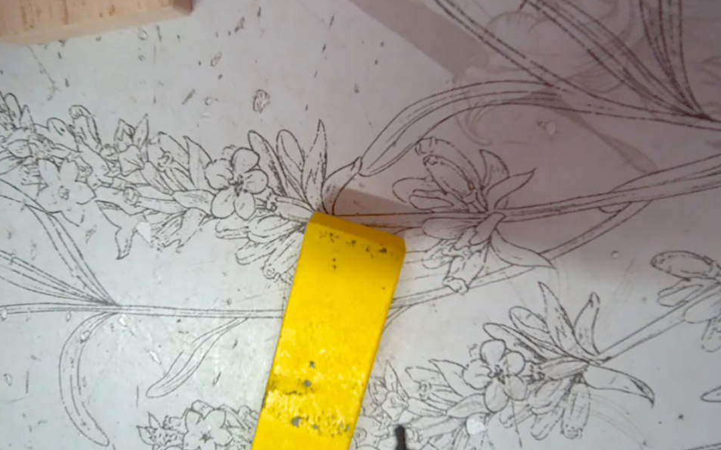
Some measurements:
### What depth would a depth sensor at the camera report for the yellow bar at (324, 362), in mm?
159 mm

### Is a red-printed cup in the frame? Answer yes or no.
no

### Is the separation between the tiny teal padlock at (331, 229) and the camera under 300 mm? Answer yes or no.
I'd need a view that shows the tiny teal padlock, and this one doesn't.

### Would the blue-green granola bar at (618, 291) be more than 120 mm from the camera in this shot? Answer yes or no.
I don't see the blue-green granola bar anywhere in the frame.

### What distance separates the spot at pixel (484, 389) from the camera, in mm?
174 mm

